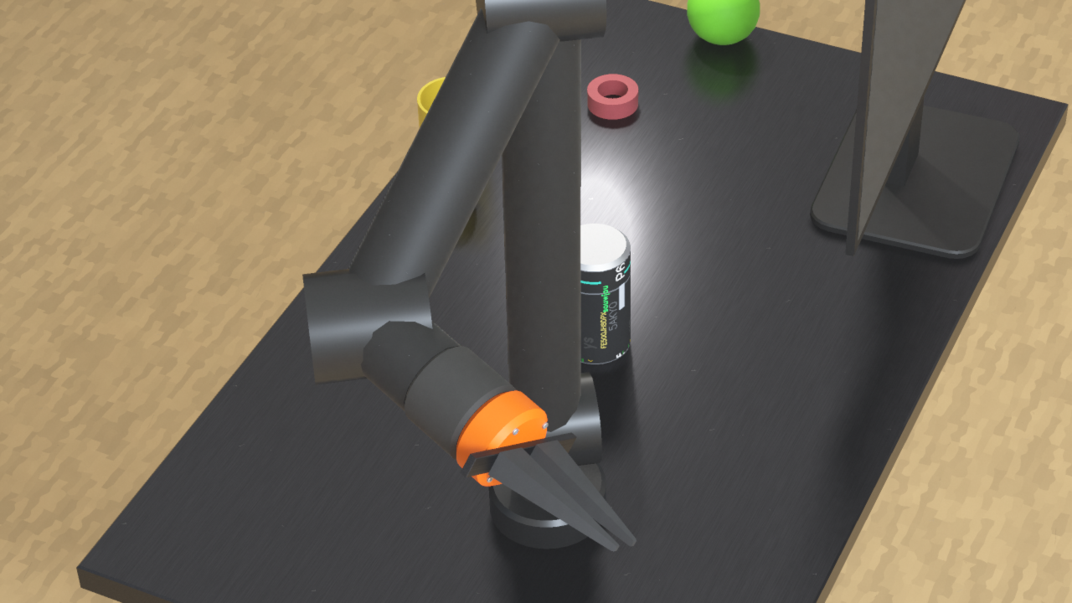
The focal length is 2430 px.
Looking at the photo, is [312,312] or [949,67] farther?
[949,67]

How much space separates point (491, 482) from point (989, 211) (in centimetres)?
91.7

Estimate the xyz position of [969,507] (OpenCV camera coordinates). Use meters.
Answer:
(0.547, 0.261, 3.062)

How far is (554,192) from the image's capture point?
1810mm

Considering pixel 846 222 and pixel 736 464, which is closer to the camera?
pixel 736 464

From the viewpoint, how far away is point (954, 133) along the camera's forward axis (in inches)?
97.54

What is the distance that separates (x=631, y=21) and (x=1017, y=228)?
3.340 ft

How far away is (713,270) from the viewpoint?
92.31 inches

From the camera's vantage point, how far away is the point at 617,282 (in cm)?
218.7

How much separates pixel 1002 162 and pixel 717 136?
0.290m

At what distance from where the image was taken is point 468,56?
5.513 ft

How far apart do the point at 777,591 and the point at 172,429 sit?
4.442 feet

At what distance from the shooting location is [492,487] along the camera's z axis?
6.853 feet

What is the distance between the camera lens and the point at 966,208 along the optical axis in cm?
238.8

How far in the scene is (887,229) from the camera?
2.367m

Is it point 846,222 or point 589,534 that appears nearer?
point 589,534

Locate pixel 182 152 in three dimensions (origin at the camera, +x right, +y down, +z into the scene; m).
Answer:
(-0.532, -0.223, 3.644)
